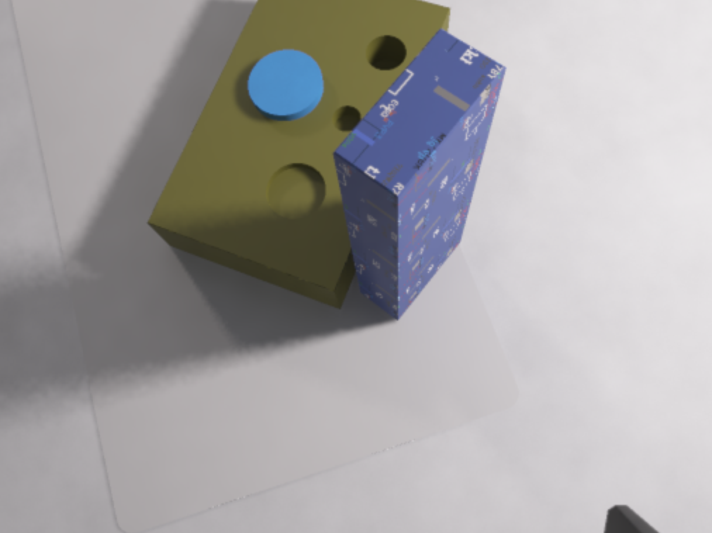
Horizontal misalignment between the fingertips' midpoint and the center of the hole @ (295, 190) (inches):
7
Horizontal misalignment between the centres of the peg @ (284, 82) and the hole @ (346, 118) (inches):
2
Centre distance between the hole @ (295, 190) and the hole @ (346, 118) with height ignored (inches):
2
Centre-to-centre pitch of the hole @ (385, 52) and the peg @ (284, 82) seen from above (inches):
3
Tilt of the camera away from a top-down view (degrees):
17
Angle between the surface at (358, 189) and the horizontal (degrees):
90
